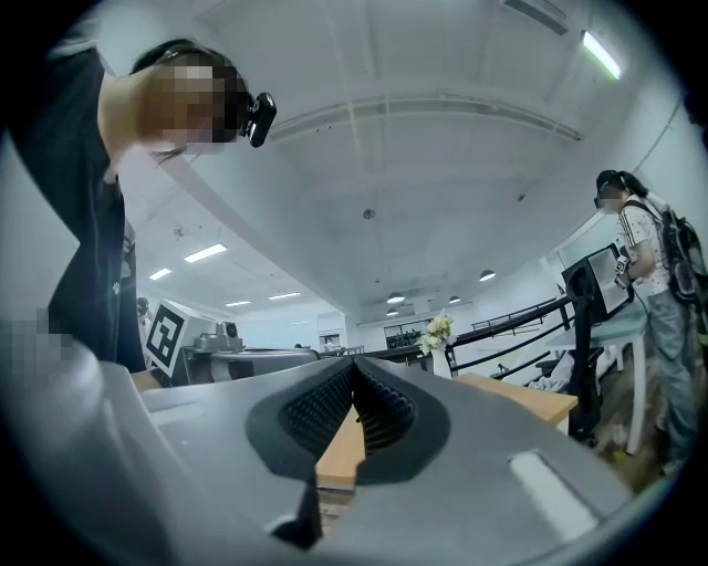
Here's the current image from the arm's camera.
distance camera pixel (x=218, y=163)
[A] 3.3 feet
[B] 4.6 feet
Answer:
A
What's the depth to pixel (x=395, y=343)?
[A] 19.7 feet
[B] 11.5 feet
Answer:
A
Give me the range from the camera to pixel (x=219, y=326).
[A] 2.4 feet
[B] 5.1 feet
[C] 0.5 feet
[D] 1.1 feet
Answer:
C
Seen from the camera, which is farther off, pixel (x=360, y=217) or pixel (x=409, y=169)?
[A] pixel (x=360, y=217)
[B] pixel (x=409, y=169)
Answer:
A
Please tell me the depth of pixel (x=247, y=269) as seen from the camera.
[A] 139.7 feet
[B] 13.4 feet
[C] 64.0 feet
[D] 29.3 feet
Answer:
B
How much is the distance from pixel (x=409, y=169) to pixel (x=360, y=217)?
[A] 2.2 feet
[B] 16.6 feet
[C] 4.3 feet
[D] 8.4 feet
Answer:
C
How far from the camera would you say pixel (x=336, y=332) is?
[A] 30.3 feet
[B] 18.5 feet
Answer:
B
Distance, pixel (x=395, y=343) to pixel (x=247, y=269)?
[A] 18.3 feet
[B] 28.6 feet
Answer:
A
